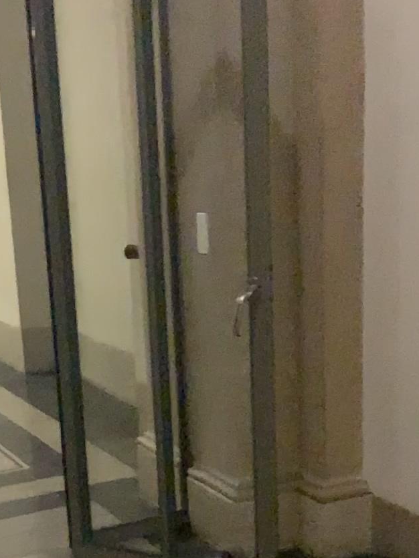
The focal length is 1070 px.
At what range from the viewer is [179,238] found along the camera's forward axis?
396 centimetres

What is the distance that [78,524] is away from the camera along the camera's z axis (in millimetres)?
3867

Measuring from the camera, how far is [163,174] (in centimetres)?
395

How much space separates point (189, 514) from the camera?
13.2 ft

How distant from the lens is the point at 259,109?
3.16 m

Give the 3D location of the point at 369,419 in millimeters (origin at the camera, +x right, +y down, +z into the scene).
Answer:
(562, 494, 3736)

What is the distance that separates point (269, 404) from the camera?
3286 mm

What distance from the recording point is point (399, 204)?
353cm

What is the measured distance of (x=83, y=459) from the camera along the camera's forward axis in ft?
15.8

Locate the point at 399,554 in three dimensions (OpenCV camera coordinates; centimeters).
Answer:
(66, 96, 366)

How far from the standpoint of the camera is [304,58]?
3652mm
